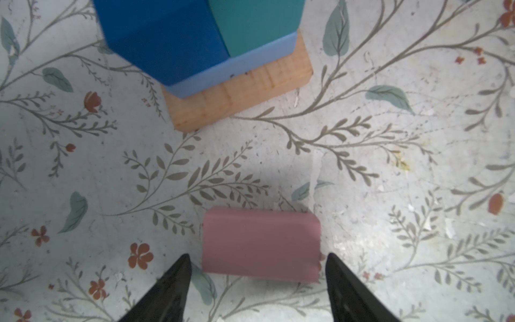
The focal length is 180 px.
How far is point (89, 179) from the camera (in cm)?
11.3
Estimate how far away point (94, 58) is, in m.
0.111
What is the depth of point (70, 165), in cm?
11.4
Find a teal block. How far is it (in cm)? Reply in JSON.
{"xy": [253, 22], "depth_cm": 5.9}
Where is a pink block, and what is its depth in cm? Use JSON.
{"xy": [261, 244], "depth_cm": 9.2}
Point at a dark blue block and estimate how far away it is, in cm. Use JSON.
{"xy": [163, 35], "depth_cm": 5.2}
